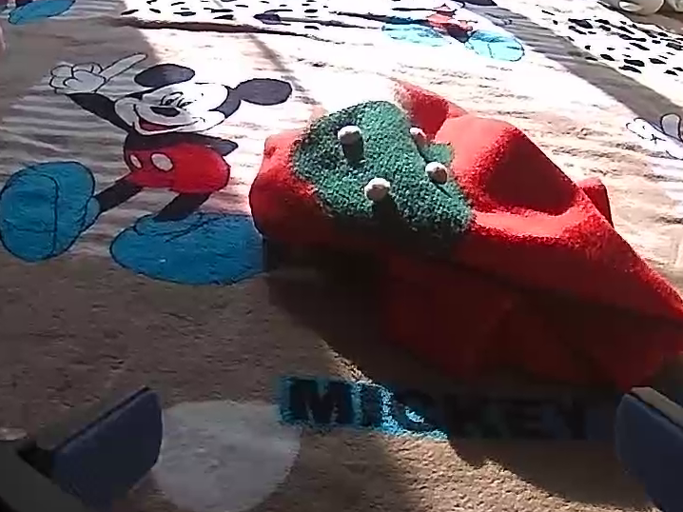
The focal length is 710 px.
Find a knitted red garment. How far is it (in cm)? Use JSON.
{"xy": [505, 263], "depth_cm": 37.1}
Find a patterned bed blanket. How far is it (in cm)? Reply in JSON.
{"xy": [50, 249], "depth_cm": 40.8}
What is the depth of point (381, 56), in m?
0.77
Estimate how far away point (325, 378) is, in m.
0.36
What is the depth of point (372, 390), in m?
0.36
